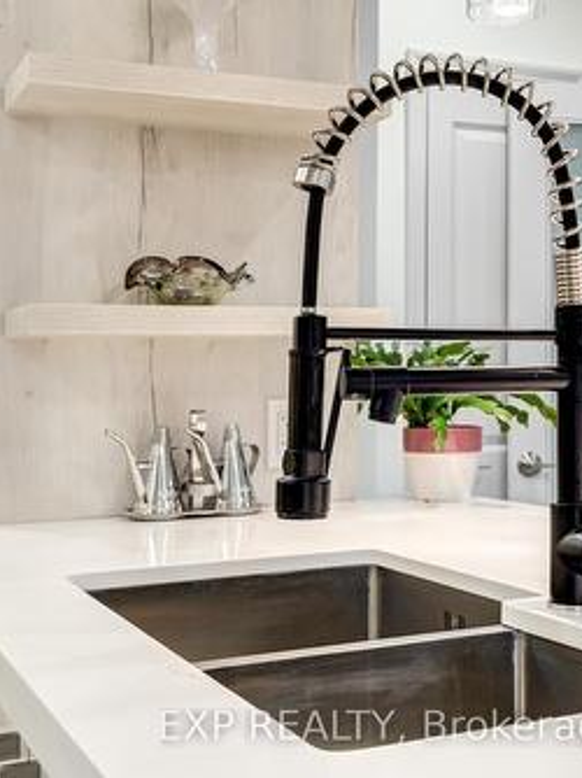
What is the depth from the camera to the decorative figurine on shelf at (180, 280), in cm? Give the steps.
Edges: (123, 280), (254, 280)
Physical span across the line of sight ≈ 23.1 cm
Span in pixels = 254 - 123 = 131 px
Focal length ≈ 1160 px
Depth = focal length * physical span / span in pixels = 1160 * 23.1 / 131 = 204.5 cm
